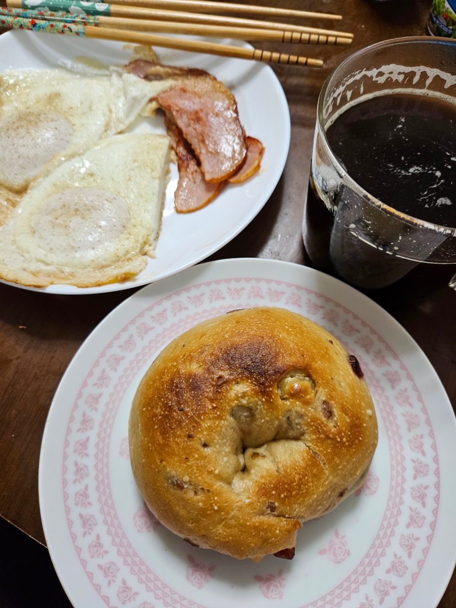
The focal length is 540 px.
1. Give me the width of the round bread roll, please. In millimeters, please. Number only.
100
